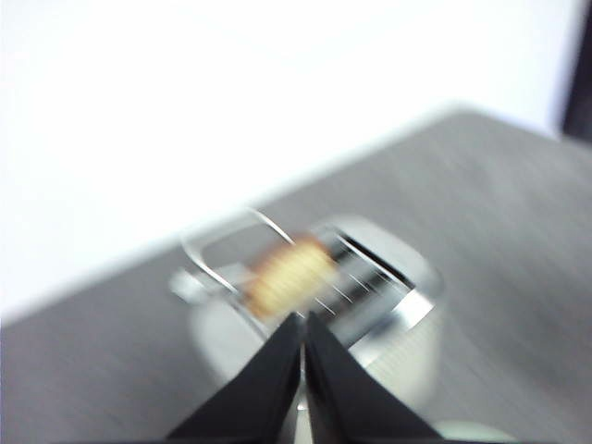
<question>Camera distance of the tan slice seen at (x=291, y=272)?
A: 90.3 cm
B: 43.3 cm</question>
<answer>B</answer>
<question>In terms of distance from the camera, does the toaster seen at (x=407, y=278) exceed the surface at (x=521, y=130)?
A: Yes
B: No</question>
<answer>B</answer>
<question>For my depth test, please say which of the surface at (x=215, y=329) and the surface at (x=175, y=134) is the farther object.
A: the surface at (x=175, y=134)
B: the surface at (x=215, y=329)</question>
<answer>A</answer>
<question>Judging from the image, how far is the surface at (x=144, y=271) from the toaster seen at (x=407, y=278)?
A: 101.6 cm
B: 51.2 cm</question>
<answer>B</answer>
<question>What depth does the camera see the surface at (x=387, y=203) at?
A: 50.9 cm
B: 147.1 cm
C: 86.5 cm</question>
<answer>C</answer>
